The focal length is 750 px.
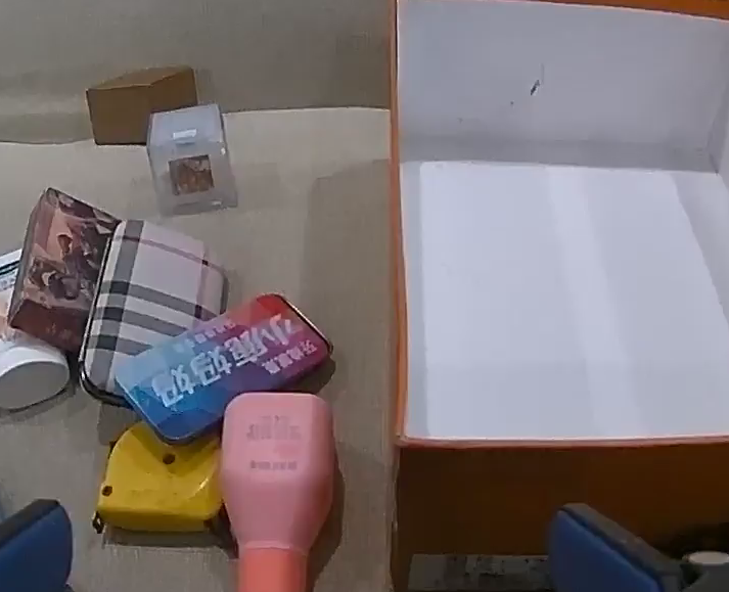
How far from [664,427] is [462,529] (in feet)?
0.493

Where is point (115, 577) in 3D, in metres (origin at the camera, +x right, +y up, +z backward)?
(-0.102, -0.117, -0.289)

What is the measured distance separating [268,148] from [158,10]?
15.2 centimetres

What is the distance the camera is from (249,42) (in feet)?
1.793

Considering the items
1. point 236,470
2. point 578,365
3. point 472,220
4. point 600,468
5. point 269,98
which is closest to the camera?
point 600,468

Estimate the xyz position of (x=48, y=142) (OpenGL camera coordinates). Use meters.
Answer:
(-0.253, 0.126, -0.569)

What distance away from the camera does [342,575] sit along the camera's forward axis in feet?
0.958

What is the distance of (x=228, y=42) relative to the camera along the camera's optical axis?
1.790 ft

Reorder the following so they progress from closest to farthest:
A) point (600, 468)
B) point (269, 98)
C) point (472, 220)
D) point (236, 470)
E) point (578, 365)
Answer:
point (600, 468) < point (236, 470) < point (578, 365) < point (472, 220) < point (269, 98)

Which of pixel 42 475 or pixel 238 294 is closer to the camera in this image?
pixel 42 475

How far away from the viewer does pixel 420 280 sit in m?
0.395

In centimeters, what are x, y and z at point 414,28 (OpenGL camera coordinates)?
(3.0, 15.1, -41.1)

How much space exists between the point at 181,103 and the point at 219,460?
312 mm

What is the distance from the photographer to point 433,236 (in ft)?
1.370

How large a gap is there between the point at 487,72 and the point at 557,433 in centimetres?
21.6

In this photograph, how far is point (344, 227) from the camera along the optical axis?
438 mm

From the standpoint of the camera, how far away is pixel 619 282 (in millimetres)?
394

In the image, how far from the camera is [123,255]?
358mm

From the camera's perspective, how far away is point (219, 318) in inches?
13.51

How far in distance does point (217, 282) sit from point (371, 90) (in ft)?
0.811

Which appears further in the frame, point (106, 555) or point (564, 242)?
point (564, 242)

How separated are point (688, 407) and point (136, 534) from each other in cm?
25.9

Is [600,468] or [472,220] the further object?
[472,220]
